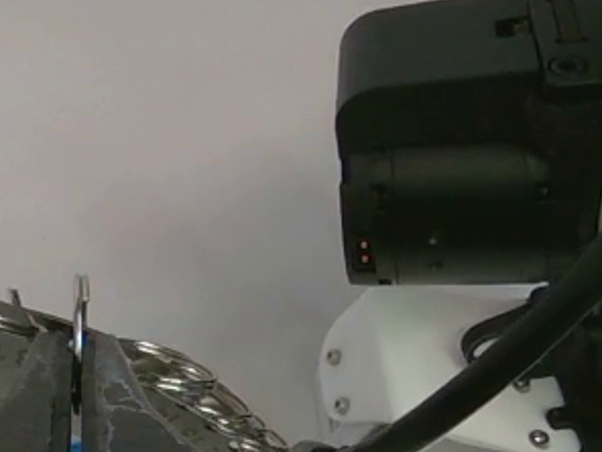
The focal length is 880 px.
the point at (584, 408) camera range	11 in.
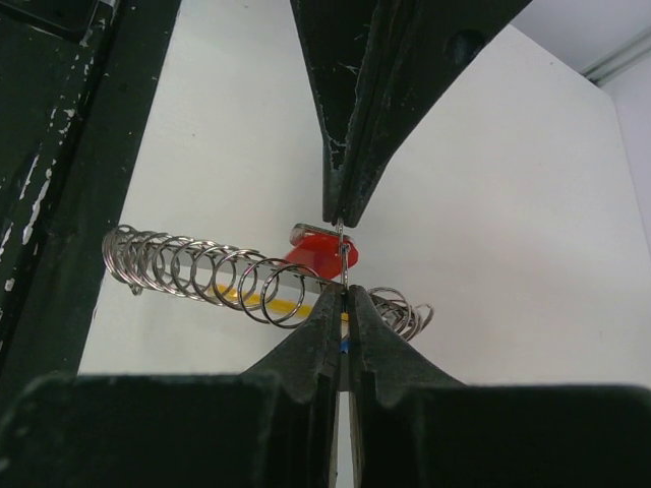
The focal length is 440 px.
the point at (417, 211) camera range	16 in.
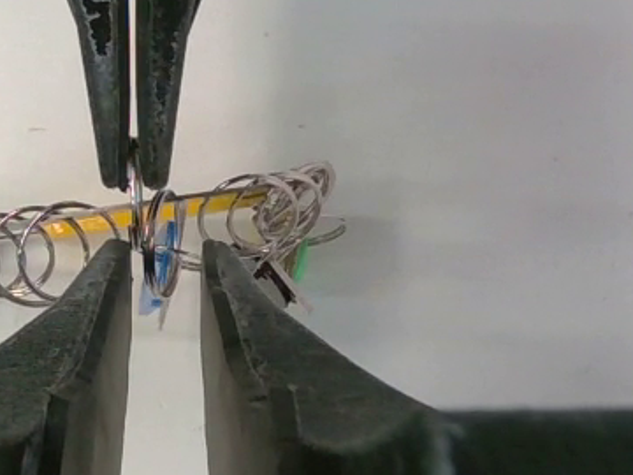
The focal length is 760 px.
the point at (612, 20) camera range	12 in.
